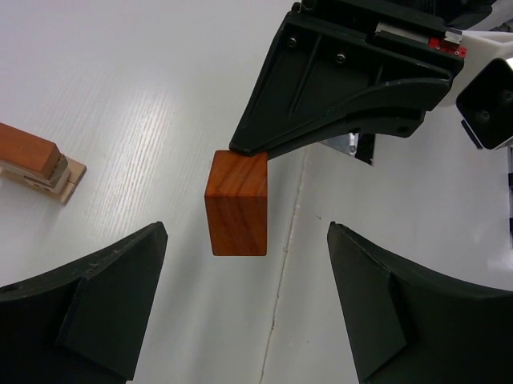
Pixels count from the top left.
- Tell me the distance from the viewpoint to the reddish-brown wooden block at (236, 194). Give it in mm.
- Roughly 145 millimetres
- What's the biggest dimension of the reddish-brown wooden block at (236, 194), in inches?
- Roughly 2.1 inches
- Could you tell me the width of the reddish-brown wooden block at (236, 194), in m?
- Roughly 0.029 metres
